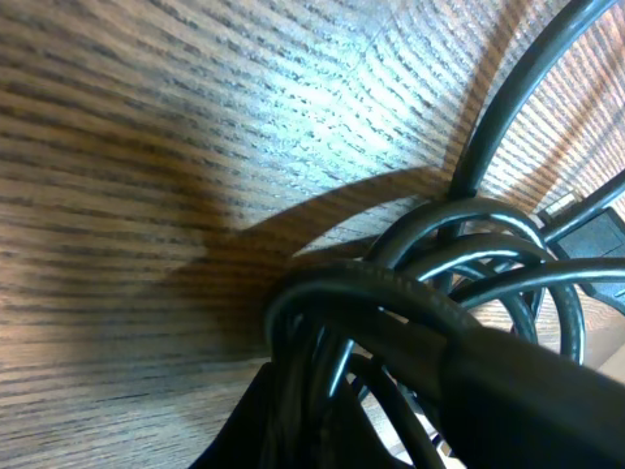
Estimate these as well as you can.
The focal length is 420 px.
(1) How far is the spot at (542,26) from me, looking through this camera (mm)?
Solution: The spot at (542,26) sits about 84 millimeters away.
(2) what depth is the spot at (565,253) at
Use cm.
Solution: Estimated at 15.0 centimeters.
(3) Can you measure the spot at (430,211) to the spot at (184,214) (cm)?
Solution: ~5.4 centimeters
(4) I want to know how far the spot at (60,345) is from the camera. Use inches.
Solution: 2.5 inches.
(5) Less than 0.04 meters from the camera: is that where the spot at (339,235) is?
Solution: no
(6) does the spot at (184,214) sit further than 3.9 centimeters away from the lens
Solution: yes
